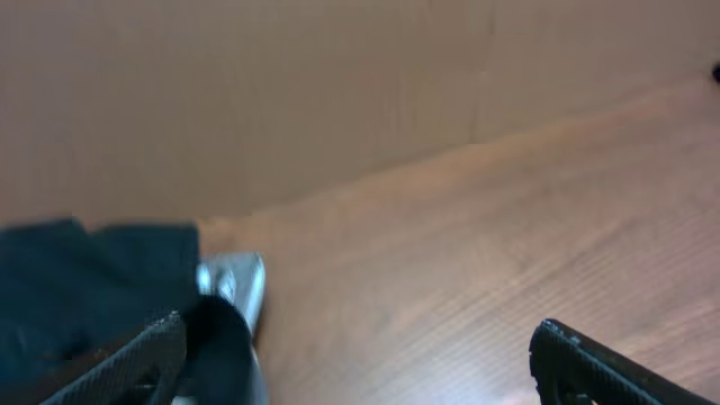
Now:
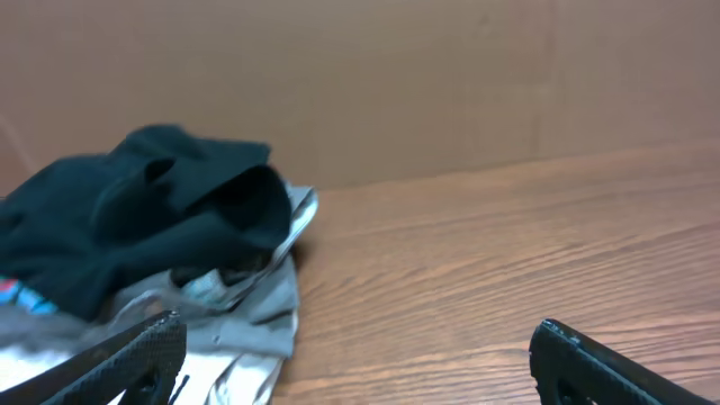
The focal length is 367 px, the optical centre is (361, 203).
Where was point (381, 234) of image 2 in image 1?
[336, 272]
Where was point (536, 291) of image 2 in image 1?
[498, 336]
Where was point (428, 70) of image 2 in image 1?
[361, 68]
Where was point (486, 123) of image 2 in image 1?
[426, 113]
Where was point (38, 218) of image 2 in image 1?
out of view
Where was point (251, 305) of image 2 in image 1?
out of view
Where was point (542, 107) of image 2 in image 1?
[482, 89]
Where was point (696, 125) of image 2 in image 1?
[615, 85]
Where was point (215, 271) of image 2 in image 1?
out of view
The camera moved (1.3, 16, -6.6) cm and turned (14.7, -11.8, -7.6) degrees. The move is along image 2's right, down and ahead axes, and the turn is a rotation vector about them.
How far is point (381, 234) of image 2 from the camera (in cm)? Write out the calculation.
Match in image 1: (336, 272)
Lens distortion: small
Without the rotation = (336, 272) rotated by (-14.7, 11.8, 7.6) degrees = (397, 378)
Parallax in y = 378 − 234 = 144 px
Pixels from centre = 378 − 203 = 175 px
Depth = (focal length × move down − pixels from centre × move ahead) ÷ parallax = (367 × 16 − 175 × (-6.6)) ÷ 144 = (5872 − (-1155)) ÷ 144 = 7027 ÷ 144 = 48.8 cm
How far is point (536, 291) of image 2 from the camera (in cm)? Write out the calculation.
Match in image 1: (498, 336)
Lens distortion: small
Without the rotation = (498, 336) rotated by (-14.7, 11.8, 7.6) degrees = (592, 510)
Parallax in y = 510 − 291 = 219 px
Pixels from centre = 510 − 203 = 307 px
Depth = (focal length × move down − pixels from centre × move ahead) ÷ parallax = (367 × 16 − 307 × (-6.6)) ÷ 219 = (5872 − (-2026.2)) ÷ 219 = 7898.2 ÷ 219 = 36.1 cm
